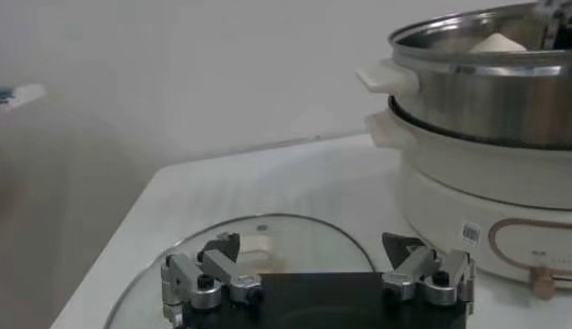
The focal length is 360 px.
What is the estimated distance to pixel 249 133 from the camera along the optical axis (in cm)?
71.5

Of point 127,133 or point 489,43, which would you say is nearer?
point 489,43

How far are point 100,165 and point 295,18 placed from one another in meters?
0.495

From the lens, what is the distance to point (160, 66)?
659 mm

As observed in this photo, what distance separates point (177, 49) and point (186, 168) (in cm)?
22.5

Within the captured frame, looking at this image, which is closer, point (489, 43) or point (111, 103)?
point (489, 43)

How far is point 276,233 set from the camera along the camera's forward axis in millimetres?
457

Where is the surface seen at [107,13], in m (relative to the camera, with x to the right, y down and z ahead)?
(-0.314, -0.265, 0.619)

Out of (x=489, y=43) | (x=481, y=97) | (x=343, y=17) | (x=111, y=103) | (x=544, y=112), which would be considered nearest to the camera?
(x=544, y=112)

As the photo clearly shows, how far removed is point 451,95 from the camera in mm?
287

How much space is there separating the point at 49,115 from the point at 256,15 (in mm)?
453

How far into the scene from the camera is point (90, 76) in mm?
666

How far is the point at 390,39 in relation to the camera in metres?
0.383

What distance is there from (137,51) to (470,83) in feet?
1.900

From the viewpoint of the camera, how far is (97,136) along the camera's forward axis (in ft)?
2.354

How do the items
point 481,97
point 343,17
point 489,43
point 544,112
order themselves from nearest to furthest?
point 544,112 < point 481,97 < point 489,43 < point 343,17

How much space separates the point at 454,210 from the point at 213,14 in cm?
51.0

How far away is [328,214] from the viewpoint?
48.8cm

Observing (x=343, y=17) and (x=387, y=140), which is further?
(x=343, y=17)

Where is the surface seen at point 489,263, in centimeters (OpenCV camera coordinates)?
(19.0, 9.3, 32.7)

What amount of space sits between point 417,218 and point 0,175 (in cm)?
83.2

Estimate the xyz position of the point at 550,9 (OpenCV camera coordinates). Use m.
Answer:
(0.198, -0.116, 0.255)

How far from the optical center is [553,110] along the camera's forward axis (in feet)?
0.792
